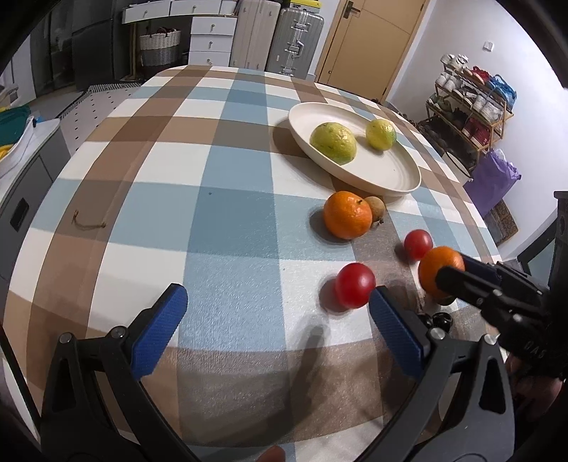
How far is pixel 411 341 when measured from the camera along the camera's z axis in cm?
6.5

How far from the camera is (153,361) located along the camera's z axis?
6.7 centimetres

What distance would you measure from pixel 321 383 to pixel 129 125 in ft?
1.07

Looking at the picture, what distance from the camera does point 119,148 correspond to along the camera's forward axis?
0.596 ft

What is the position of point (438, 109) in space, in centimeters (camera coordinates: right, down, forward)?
(123.7, -86.7, 117.2)

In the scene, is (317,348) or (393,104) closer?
(317,348)

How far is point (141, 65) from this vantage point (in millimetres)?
1233

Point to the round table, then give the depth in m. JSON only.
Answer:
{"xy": [231, 230], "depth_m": 0.159}

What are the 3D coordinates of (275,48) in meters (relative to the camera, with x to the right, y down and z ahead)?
(-0.021, -1.334, 1.283)

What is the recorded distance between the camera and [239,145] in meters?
0.22

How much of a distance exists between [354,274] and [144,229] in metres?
0.15

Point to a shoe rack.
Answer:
[468,107]

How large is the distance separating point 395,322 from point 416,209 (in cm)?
21.4

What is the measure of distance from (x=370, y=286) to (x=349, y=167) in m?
0.16

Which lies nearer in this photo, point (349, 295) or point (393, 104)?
point (349, 295)

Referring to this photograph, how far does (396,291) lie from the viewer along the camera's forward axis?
0.526ft

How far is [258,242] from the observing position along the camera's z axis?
0.16 metres

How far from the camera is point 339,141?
197 millimetres
